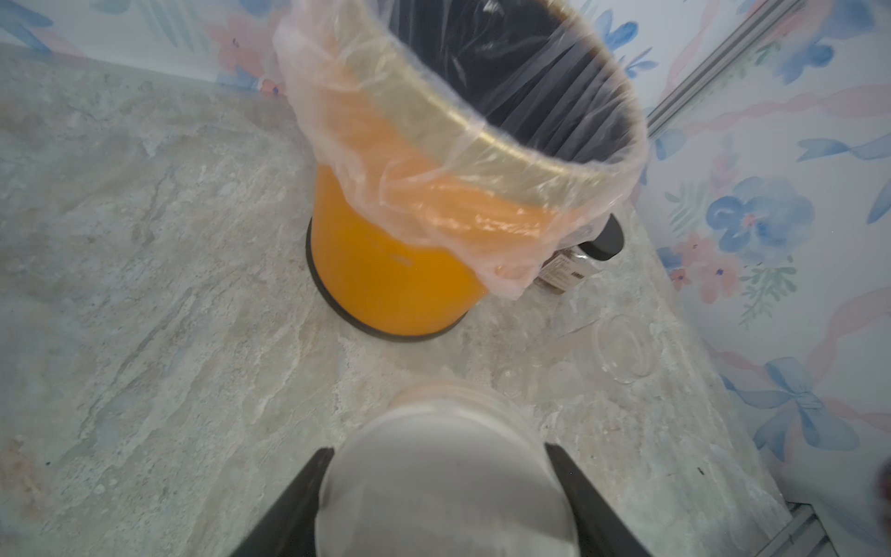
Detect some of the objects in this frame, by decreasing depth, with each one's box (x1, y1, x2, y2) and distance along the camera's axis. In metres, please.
- jar with black lid: [535, 215, 625, 294], 0.446 m
- clear plastic cup: [495, 315, 653, 404], 0.260 m
- orange trash can: [274, 0, 647, 341], 0.146 m

